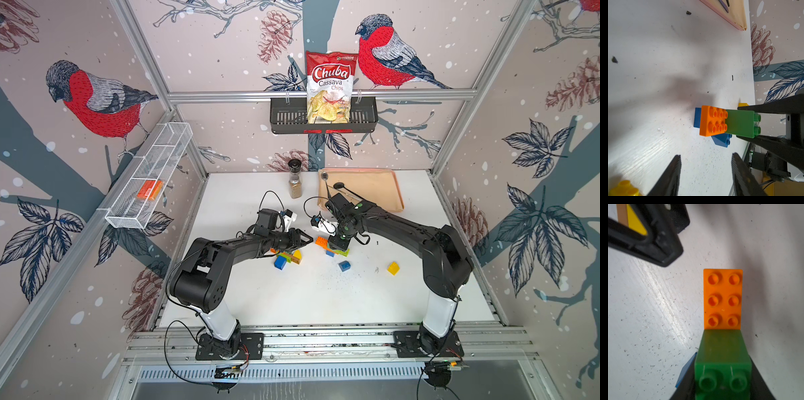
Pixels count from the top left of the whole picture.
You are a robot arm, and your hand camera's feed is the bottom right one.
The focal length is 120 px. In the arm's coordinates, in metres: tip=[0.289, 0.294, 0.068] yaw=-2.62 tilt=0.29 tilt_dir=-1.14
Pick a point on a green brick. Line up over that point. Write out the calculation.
Green brick: pixel (723, 352)
Where the gripper would land: (721, 360)
Error right in the picture: about 0.001 m
Error up in the picture: about 0.021 m
Picture right, in the arm's axes = (cos(yaw), sin(yaw)) = (cos(-2.62), sin(-2.62)) = (-0.867, -0.498)
Picture up, in the arm's axes = (-sin(yaw), cos(yaw)) = (0.498, -0.867)
Move = error right * picture right + error up * picture up = 0.001 * (-0.867, -0.498) + 0.021 * (0.498, -0.867) = (0.010, -0.019) m
Goal = tip + move = (0.289, 0.294) + (0.010, -0.019) = (0.299, 0.275) m
Length of the move = sqrt(0.010^2 + (-0.019)^2) = 0.021 m
Lined up already (within 0.02 m)? 0.021 >= 0.02, so no
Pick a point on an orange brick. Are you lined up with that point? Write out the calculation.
Orange brick: pixel (723, 299)
Where the gripper would land: (721, 360)
Error right in the picture: about 0.001 m
Error up in the picture: about 0.046 m
Picture right, in the arm's axes = (cos(yaw), sin(yaw)) = (cos(-2.62), sin(-2.62)) = (-0.867, -0.498)
Picture up, in the arm's axes = (-sin(yaw), cos(yaw)) = (0.498, -0.867)
Move = error right * picture right + error up * picture up = 0.001 * (-0.867, -0.498) + 0.046 * (0.498, -0.867) = (0.022, -0.040) m
Goal = tip + move = (0.289, 0.294) + (0.022, -0.040) = (0.311, 0.254) m
Length of the move = sqrt(0.022^2 + (-0.040)^2) = 0.046 m
Lined up (within 0.02 m)? 0.046 >= 0.02, so no
